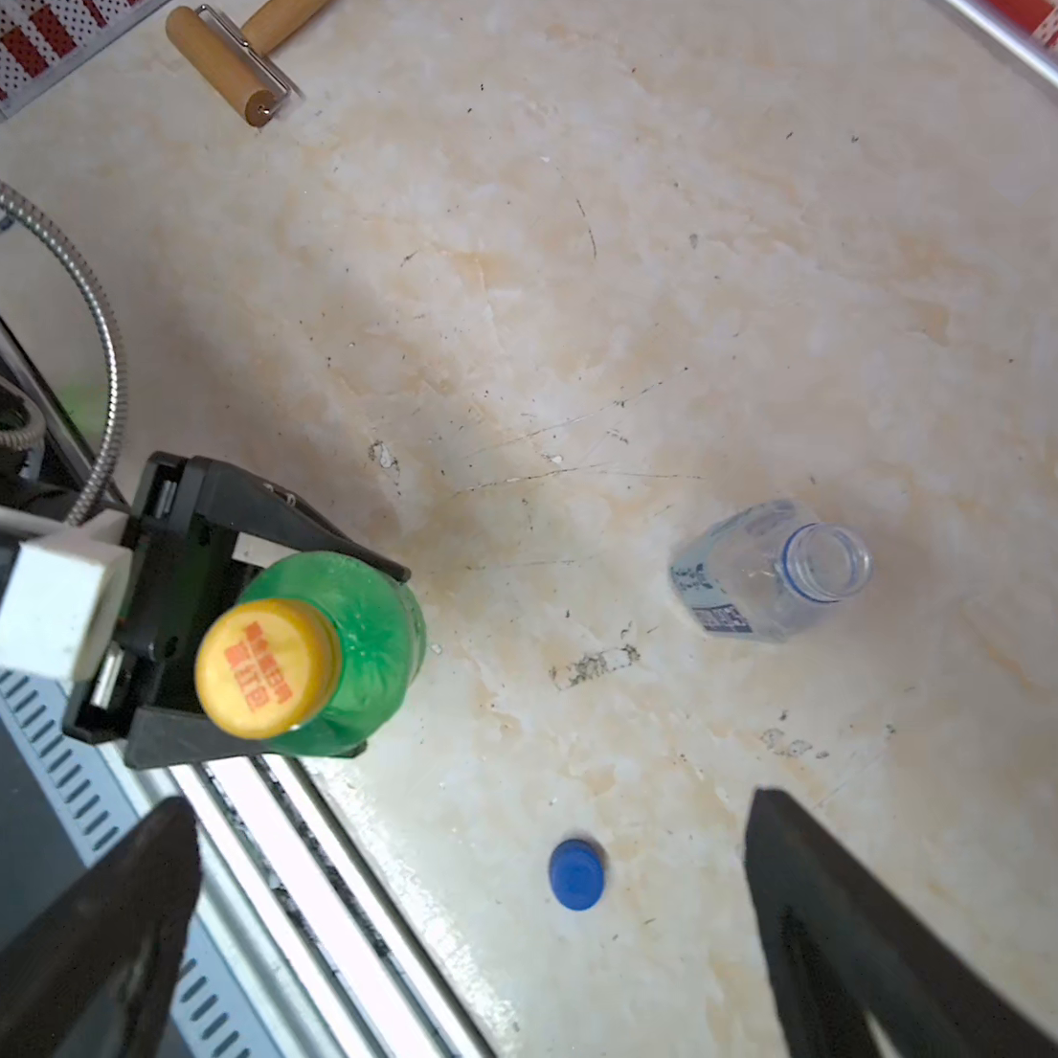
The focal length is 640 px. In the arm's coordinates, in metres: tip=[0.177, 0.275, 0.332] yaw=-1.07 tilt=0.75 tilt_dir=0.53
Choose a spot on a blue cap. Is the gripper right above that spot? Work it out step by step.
Blue cap: at (574, 860)
Spot straight below the gripper: (492, 718)
Error right in the image ≈ 0.046 m
Error up in the image ≈ -0.072 m
Image right, in the arm's axes = (cos(yaw), sin(yaw)) = (cos(-1.07), sin(-1.07)) = (0.480, -0.877)
Image up, in the arm's axes = (-sin(yaw), cos(yaw)) = (0.877, 0.480)
Move = error right × image right + error up × image up = 0.046 × (0.480, -0.877) + (-0.072) × (0.877, 0.480) = (-0.041, -0.075) m
New position = tip + move = (0.177, 0.275) + (-0.041, -0.075) = (0.136, 0.200) m
Length of the move = √((-0.041)² + (-0.075)²) = 0.085 m
Lined up (within 0.02 m)? 0.085 ≥ 0.02, so no
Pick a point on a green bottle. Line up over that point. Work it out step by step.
Green bottle: at (305, 664)
Spot straight below the gripper: (492, 718)
Error right in the image ≈ -0.047 m
Error up in the image ≈ 0.025 m
Image right, in the arm's axes = (cos(yaw), sin(yaw)) = (cos(-1.07), sin(-1.07)) = (0.480, -0.877)
Image up, in the arm's axes = (-sin(yaw), cos(yaw)) = (0.877, 0.480)
Move = error right × image right + error up × image up = -0.047 × (0.480, -0.877) + 0.025 × (0.877, 0.480) = (-0.001, 0.053) m
New position = tip + move = (0.177, 0.275) + (-0.001, 0.053) = (0.176, 0.328) m
Length of the move = √((-0.001)² + 0.053²) = 0.053 m
Lined up before the move (within 0.02 m)? 0.053 ≥ 0.02, so no
